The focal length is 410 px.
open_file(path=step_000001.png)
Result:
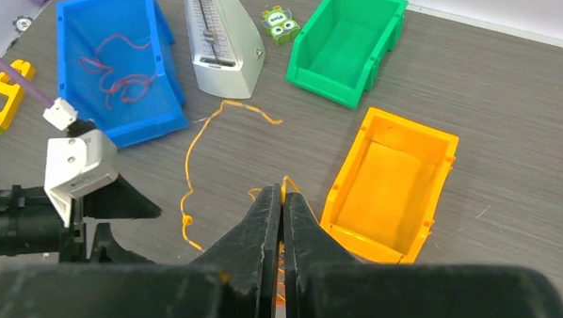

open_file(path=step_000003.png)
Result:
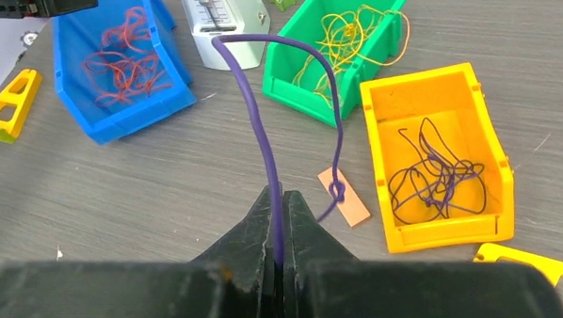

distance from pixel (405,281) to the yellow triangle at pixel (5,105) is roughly 0.83 m
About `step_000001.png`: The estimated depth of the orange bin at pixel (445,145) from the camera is 0.52 m.
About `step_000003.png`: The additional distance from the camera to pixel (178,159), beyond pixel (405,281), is 0.53 m.
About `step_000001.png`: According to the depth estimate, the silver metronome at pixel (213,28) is 0.56 m from the camera.
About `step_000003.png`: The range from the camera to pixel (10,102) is 0.69 m.
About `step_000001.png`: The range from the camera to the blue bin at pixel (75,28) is 0.66 m.
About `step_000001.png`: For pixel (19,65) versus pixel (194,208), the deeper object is pixel (19,65).
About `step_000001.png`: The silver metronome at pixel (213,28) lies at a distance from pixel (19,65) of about 0.41 m.
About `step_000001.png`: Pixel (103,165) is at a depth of 0.31 m.
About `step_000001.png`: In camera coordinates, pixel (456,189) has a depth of 0.56 m.
